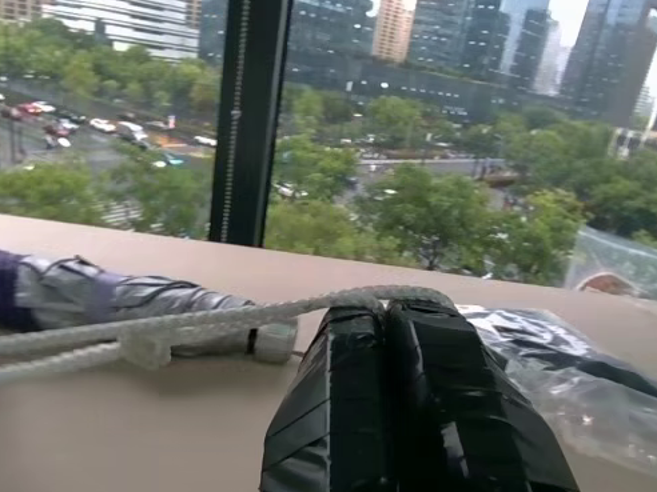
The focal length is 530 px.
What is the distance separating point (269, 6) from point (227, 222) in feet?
1.082

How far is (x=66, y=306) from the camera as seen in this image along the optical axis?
12.79 inches

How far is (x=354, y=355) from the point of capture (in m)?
0.073

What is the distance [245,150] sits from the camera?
82.5 cm

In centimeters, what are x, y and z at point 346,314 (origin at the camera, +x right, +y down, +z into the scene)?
(0.3, 1.1, 8.7)

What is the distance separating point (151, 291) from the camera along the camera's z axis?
32.5cm

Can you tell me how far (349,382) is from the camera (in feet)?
0.218

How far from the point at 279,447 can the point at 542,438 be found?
3.1 cm

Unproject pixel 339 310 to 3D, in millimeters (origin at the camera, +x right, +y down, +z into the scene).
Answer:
(2, 11, 90)

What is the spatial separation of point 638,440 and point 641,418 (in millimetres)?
17

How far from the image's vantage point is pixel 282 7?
763 millimetres

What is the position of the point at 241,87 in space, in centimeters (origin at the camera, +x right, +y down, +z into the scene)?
(-13.2, -24.0, 80.4)

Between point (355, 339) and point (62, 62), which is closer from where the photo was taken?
point (355, 339)

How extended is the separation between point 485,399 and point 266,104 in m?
0.787

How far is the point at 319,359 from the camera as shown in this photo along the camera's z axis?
0.246 ft

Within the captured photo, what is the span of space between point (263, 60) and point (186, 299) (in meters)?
0.562

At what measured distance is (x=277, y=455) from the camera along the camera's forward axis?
6.1 cm

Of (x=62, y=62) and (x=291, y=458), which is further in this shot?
(x=62, y=62)

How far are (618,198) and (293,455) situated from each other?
1.046 meters

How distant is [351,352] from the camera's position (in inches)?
2.87
